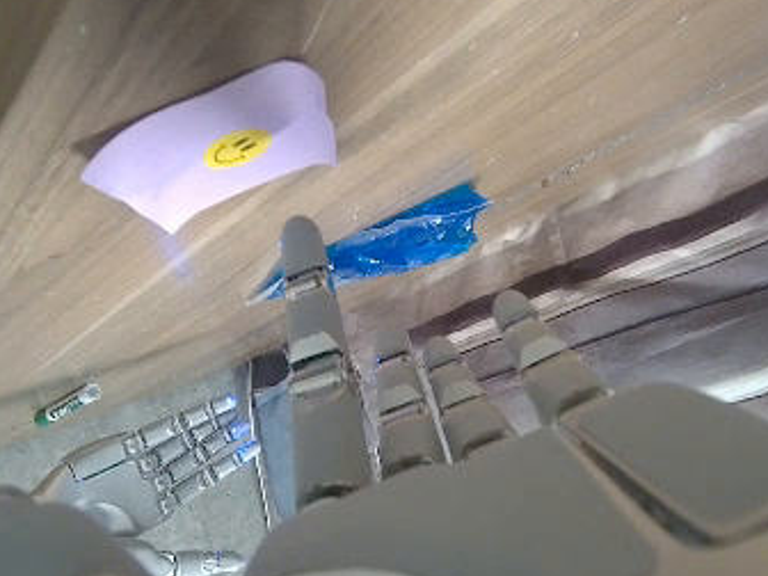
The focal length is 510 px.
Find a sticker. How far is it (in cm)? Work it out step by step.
Position in the image: (243, 145)
Opposite edges: (206, 164), (269, 132)
Span in the image = √((269 − 206)² + (164 − 132)²) = 71 px
Physical span ≈ 2.5 cm
Distance from the camera = focal length × physical span / span in the image = 510 × 2.5 / 71 = 18.0 cm
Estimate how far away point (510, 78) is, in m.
0.221
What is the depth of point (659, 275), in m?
0.686
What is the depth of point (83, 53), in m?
0.112
